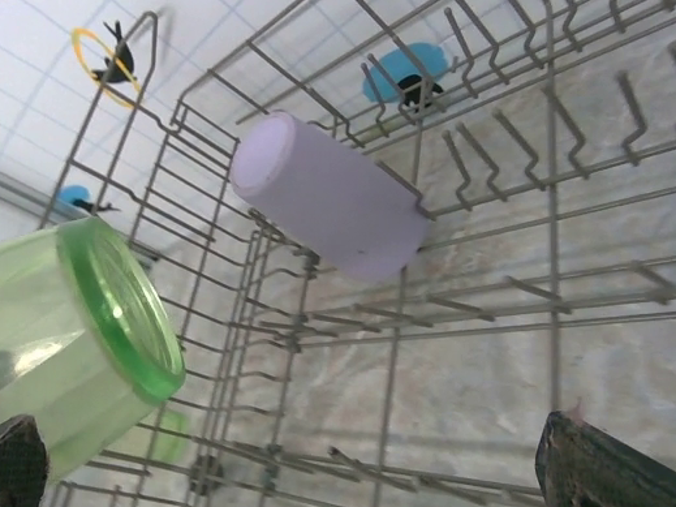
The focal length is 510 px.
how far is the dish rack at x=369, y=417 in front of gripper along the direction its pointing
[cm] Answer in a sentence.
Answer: I'd say 22.7 cm.
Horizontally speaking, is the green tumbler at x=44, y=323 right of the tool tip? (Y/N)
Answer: N
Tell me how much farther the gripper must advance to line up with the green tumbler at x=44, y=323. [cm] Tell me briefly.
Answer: The green tumbler at x=44, y=323: 3.7 cm.
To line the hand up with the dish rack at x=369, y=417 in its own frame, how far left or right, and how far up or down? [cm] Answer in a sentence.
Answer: Shift 6.3 cm to the right and 20.9 cm down.
